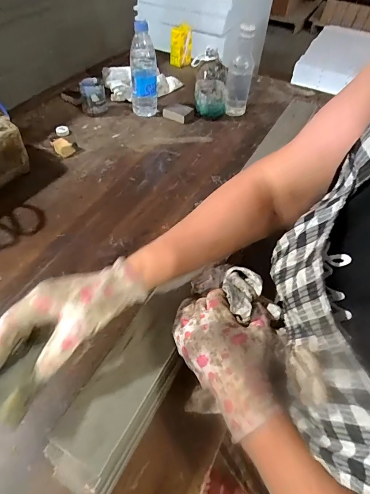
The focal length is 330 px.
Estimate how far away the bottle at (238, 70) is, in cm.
86.0
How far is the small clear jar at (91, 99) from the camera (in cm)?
86.1
